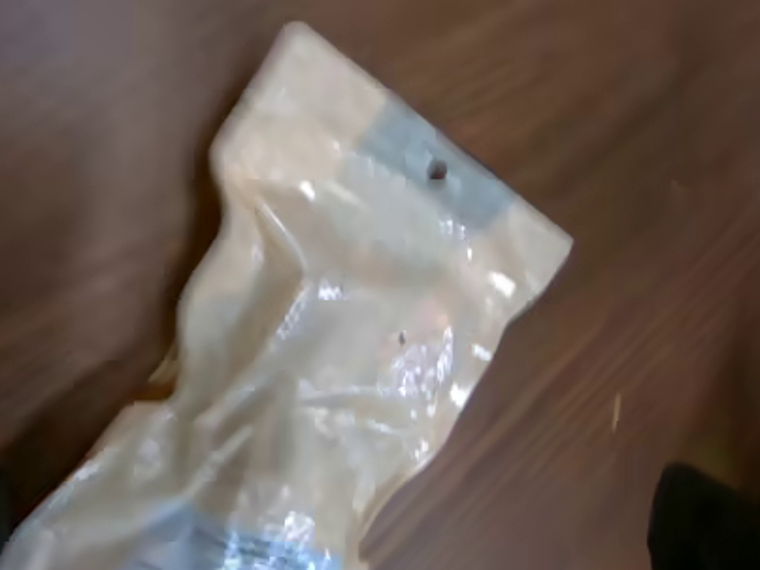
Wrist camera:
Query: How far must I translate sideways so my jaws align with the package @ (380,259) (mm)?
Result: It's 22 mm right.
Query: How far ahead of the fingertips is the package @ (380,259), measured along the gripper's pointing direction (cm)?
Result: Around 12.5 cm forward.
